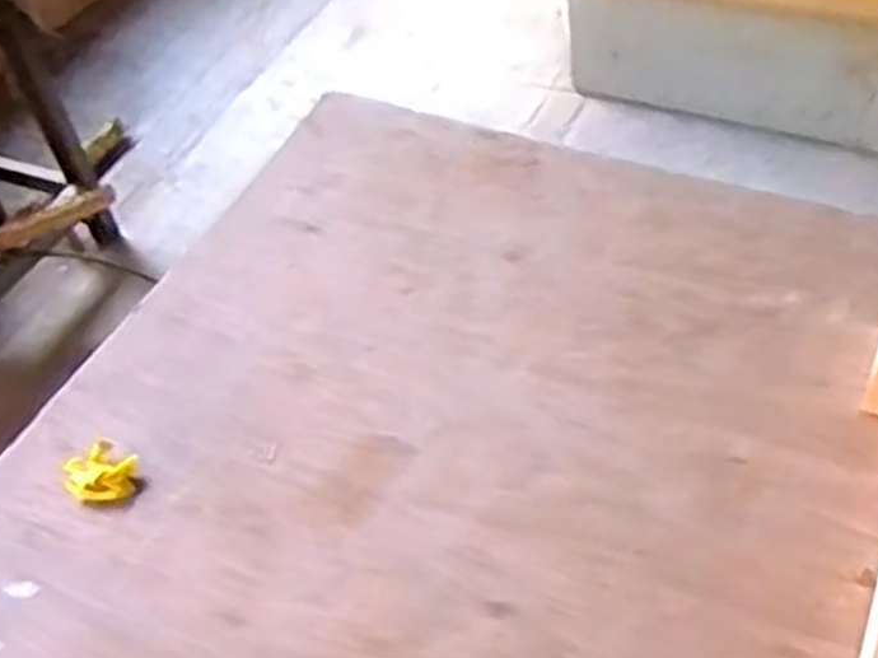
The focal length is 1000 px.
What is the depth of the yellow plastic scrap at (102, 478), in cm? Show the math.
Opposite edges: (62, 478), (140, 478)
Physical span ≈ 7.1 cm
Span in pixels = 140 - 62 = 78 px
Depth = focal length * physical span / span in pixels = 1000 * 7.1 / 78 = 91.0 cm
